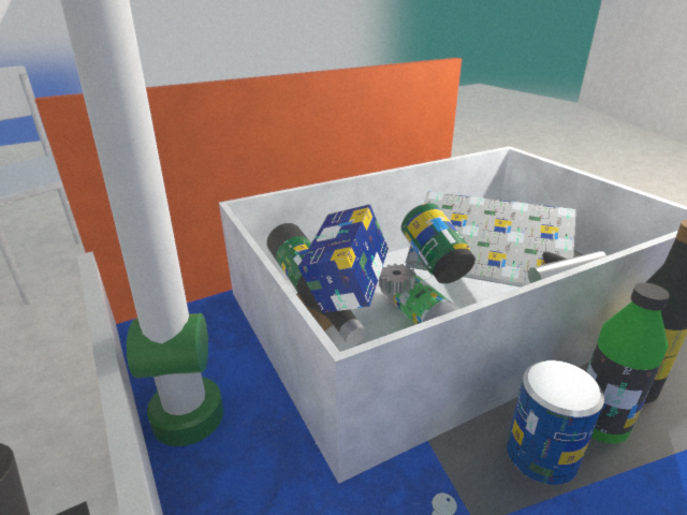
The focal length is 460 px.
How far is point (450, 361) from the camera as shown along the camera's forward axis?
1.578 ft

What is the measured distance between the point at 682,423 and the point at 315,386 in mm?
442

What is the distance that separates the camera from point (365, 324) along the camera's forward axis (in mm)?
712

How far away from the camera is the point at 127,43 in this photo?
0.37 m

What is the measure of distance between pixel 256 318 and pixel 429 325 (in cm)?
30.8

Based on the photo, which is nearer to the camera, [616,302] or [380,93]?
[616,302]

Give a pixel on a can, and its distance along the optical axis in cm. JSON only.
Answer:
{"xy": [553, 422], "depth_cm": 43.6}

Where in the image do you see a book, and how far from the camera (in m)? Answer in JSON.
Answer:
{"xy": [505, 235], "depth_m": 0.697}

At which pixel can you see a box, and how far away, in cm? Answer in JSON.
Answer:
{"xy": [345, 260], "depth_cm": 52.5}

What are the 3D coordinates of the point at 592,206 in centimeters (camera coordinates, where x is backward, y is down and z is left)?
(-80.2, -8.9, -43.2)

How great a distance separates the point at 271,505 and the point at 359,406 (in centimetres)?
14.1

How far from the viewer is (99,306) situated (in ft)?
1.81

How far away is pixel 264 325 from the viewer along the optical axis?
0.63 meters

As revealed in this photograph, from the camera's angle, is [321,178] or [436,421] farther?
[321,178]

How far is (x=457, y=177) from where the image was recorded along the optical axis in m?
0.91

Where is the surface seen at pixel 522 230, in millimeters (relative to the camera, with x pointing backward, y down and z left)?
(-698, -41, -271)

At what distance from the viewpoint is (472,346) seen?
488 millimetres

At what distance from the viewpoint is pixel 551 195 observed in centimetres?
87.2

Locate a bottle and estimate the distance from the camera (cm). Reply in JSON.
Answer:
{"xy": [628, 361], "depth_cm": 46.8}

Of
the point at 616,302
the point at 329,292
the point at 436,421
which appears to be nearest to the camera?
the point at 436,421

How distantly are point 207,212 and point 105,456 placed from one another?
32.62 inches
